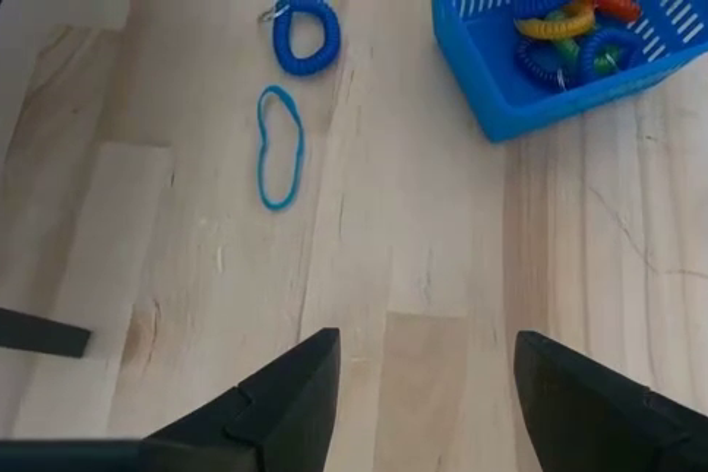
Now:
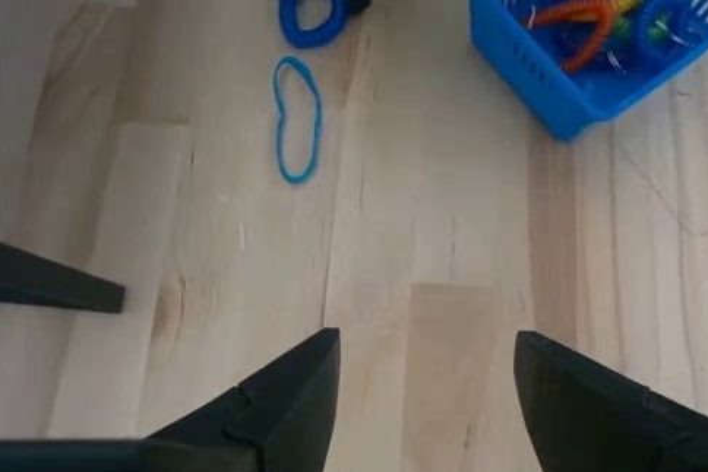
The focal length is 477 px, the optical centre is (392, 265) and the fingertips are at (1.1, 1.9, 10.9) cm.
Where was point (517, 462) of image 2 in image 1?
out of view
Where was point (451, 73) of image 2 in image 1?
[431, 107]
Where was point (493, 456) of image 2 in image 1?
out of view
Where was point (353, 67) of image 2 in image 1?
[336, 97]
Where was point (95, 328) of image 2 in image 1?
[57, 369]
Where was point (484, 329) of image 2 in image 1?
[457, 359]
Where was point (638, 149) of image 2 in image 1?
[608, 189]
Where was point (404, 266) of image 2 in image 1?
[380, 294]
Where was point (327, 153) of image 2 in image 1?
[308, 181]
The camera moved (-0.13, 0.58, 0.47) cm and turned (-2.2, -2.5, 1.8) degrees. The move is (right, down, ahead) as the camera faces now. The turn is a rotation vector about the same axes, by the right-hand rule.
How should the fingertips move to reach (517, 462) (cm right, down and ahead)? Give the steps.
Match in image 1: out of view, so can't triangulate
Estimated depth ~ 24.4 cm
Right of the camera = (x - centre x) * depth / focal length = (517 - 392) * 24.4 / 477 = 6.4 cm
Down from the camera = (y - centre y) * depth / focal length = (462 - 265) * 24.4 / 477 = 10.1 cm
Offset = (right, down, depth) - fingertips = (6.4, 10.1, 24.4) - (1.1, 1.9, 10.9) = (5.3, 8.2, 13.5) cm
If I closed now, would that point be between the fingertips? no
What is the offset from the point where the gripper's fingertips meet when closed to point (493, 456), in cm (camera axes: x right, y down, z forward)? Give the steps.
Match in image 1: out of view, so can't triangulate
Estimated depth ~ 24.5 cm
Right of the camera = (x - centre x) * depth / focal length = (493 - 392) * 24.5 / 477 = 5.2 cm
Down from the camera = (y - centre y) * depth / focal length = (456 - 265) * 24.5 / 477 = 9.8 cm
Offset = (right, down, depth) - fingertips = (5.2, 9.8, 24.5) - (1.1, 1.9, 10.9) = (4.1, 7.9, 13.6) cm
If I closed now, would that point be between the fingertips? no
